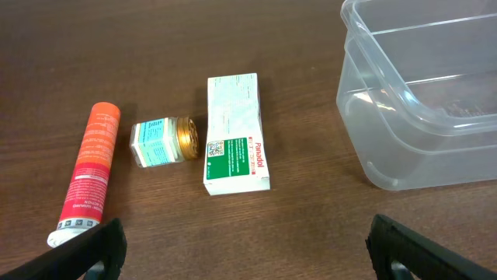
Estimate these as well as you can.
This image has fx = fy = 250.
**Question:** To get my fingers lined up with the white-and-green carton at (x=235, y=170), which way and how far do I move sideways?
**Answer:** left 1.1 centimetres

**Question:** I'd like to know the vertical offset, gripper frame, from my fingers' line to the container at (x=406, y=47).
**Answer:** up 4.7 centimetres

**Question:** Does the container at (x=406, y=47) lie on the left-hand or right-hand side of the gripper?
**Answer:** right

**Question:** The small jar at (x=165, y=137) — left of the gripper or not? Return a boolean.
**Answer:** true

**Question:** How much more must the gripper move forward for its fingers to be level with the container at (x=406, y=47)?
**Answer:** approx. 17.8 centimetres

